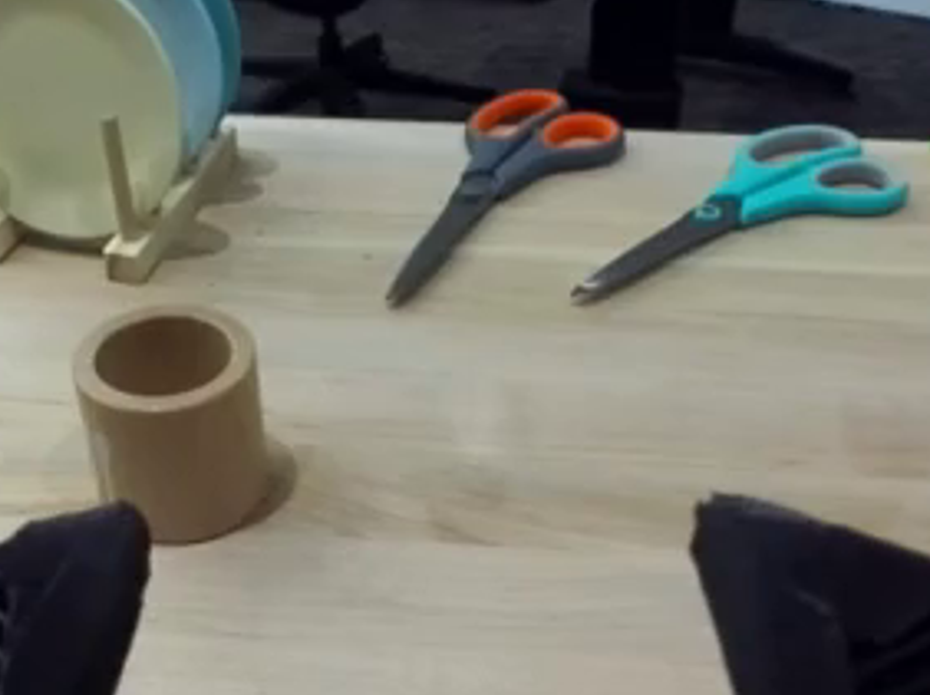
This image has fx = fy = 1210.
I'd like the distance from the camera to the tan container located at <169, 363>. 0.412 m
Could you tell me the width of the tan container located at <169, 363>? 0.055 m
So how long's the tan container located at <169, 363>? 0.081 m
